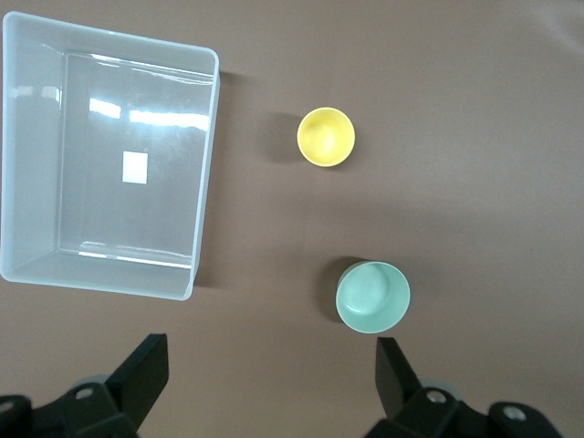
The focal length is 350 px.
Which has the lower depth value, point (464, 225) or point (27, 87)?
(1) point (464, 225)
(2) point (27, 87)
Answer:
(2) point (27, 87)
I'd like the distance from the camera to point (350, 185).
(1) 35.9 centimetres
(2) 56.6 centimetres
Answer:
(2) 56.6 centimetres
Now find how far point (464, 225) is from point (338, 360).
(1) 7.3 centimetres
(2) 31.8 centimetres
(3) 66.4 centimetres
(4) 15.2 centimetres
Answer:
(2) 31.8 centimetres
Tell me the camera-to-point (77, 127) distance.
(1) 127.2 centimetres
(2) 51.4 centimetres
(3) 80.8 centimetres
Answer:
(2) 51.4 centimetres
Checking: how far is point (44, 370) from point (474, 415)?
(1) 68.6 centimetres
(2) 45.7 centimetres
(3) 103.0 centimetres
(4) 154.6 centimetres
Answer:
(1) 68.6 centimetres
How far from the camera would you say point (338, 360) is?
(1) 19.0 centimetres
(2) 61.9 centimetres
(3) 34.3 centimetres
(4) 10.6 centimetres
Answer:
(2) 61.9 centimetres
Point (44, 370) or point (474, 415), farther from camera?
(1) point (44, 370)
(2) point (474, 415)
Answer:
(1) point (44, 370)
